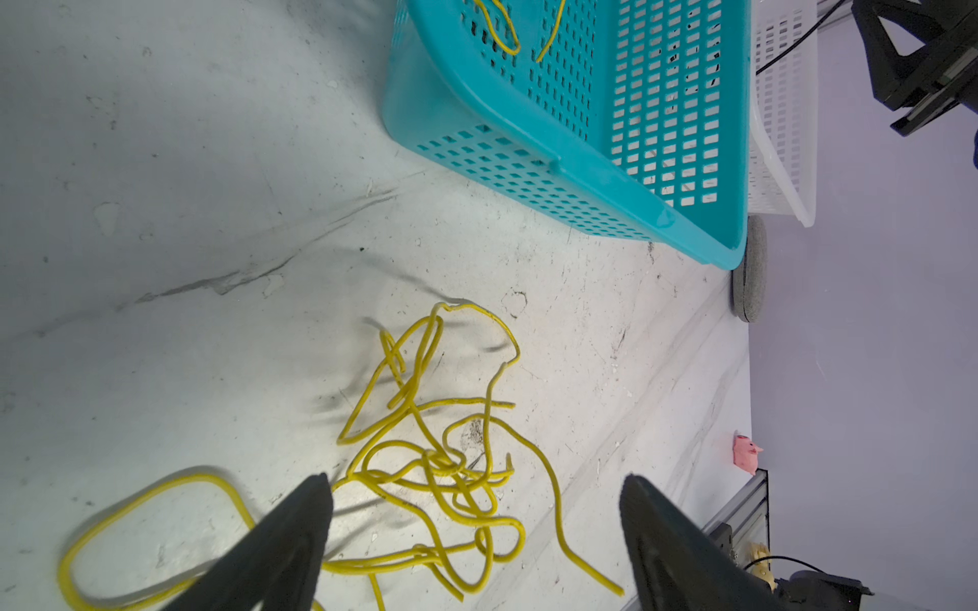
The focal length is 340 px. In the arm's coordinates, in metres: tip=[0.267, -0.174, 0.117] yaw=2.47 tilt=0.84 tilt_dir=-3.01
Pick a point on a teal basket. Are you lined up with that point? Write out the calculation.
Teal basket: at (606, 134)
Where the gripper would land, going straight down: (354, 426)
Offset right in the picture: about 0.207 m
Offset up in the picture: about 0.209 m
Picture right, in the arm's axes = (cos(yaw), sin(yaw)) = (cos(2.47), sin(2.47)) = (-0.783, 0.622)
Picture up, in the arm's axes = (-sin(yaw), cos(yaw)) = (-0.622, -0.783)
Move = offset right * picture right + offset up * picture up = 0.207 * (-0.783, 0.622) + 0.209 * (-0.622, -0.783) = (-0.292, -0.035) m
Target = tip + move = (0.267, -0.174) + (-0.292, -0.035) = (-0.025, -0.209) m
Distance to move = sqrt((-0.292)^2 + (-0.035)^2) = 0.294 m
Lined up (within 0.02 m)? 0.294 >= 0.02, so no
